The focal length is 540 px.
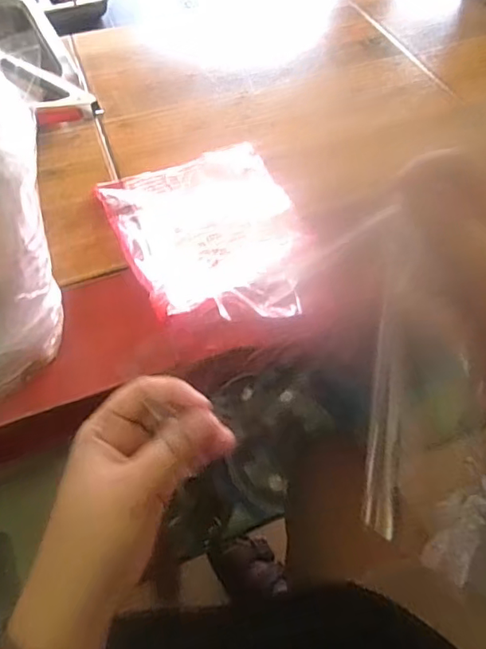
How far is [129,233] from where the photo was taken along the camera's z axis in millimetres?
454

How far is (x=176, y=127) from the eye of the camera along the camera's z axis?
0.552 metres

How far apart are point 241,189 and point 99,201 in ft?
0.432

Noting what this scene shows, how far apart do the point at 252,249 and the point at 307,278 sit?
0.166ft

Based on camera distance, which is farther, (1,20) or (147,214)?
(1,20)

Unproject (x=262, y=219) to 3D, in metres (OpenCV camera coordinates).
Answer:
(0.016, -0.093, 0.456)

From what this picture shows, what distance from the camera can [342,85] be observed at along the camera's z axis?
0.607 meters

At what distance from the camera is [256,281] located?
427 mm

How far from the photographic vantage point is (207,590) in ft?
3.730

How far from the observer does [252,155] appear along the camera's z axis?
52.2cm

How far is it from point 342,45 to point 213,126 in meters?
0.244

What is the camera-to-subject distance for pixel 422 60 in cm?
64.0

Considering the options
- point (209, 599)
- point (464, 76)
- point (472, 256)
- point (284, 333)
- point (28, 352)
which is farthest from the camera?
point (209, 599)

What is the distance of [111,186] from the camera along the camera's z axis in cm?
48.9

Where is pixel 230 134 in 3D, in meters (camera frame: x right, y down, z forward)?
(-0.014, -0.205, 0.547)

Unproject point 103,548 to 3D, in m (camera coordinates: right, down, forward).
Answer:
(-0.068, 0.100, 0.289)

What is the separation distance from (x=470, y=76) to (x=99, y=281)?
562 millimetres

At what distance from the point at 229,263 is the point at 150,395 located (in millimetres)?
156

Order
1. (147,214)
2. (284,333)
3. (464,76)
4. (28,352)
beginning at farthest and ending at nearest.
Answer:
(464,76), (147,214), (284,333), (28,352)

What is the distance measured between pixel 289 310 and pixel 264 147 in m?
0.210

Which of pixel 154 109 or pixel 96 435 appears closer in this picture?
pixel 96 435

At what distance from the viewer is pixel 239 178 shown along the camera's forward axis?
50.0cm

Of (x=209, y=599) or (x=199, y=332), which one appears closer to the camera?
(x=199, y=332)
